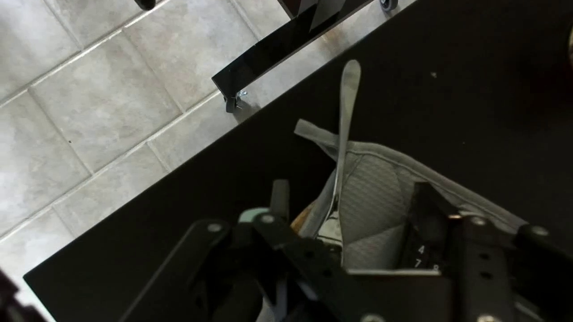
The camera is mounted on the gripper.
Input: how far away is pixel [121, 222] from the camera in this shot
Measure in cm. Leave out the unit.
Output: 22.1
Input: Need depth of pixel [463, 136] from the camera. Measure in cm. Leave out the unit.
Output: 24.6
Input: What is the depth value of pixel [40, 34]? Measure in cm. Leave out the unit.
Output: 91.2
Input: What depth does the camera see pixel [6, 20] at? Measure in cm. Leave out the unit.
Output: 90.5
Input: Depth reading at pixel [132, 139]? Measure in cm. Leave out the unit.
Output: 93.2
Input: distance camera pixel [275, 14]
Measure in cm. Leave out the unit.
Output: 97.0
